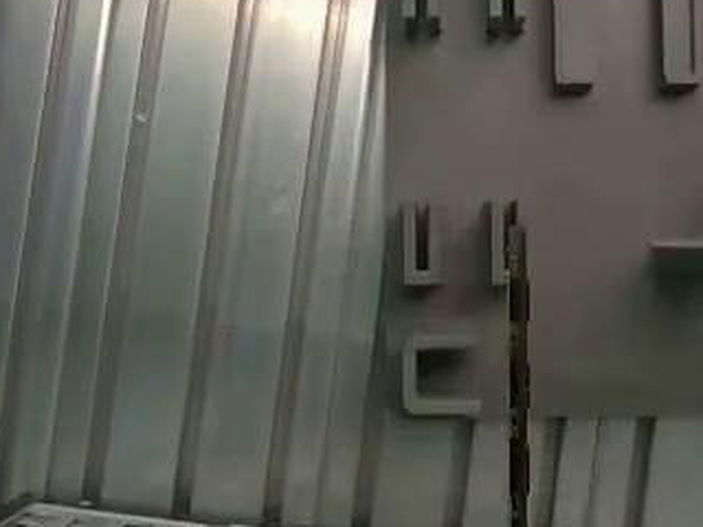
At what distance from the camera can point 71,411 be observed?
0.398m

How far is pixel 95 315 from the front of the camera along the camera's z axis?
396mm

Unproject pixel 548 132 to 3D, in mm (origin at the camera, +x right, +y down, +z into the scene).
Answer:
(85, -57, 369)

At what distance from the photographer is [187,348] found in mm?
393

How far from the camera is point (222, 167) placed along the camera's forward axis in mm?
389

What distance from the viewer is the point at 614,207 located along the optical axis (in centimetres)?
36.7

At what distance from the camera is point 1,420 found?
15.81 inches

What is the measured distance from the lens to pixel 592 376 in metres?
0.371

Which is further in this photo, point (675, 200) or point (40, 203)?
point (40, 203)

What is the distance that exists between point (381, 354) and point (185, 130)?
0.427 ft

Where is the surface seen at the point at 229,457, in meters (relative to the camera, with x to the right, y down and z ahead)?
(-0.052, 0.084, 0.392)

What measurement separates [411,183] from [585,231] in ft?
0.256

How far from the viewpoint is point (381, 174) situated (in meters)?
0.382

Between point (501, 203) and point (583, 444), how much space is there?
0.112 metres

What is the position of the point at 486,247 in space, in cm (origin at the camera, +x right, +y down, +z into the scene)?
(5.8, -0.7, 37.0)

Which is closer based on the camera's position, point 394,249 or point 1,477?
point 394,249

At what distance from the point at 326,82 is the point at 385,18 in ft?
0.126

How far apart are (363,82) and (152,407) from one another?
169 mm

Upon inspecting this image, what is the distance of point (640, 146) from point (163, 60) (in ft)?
0.695

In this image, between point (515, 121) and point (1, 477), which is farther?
point (1, 477)

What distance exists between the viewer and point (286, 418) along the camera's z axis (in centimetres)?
38.9
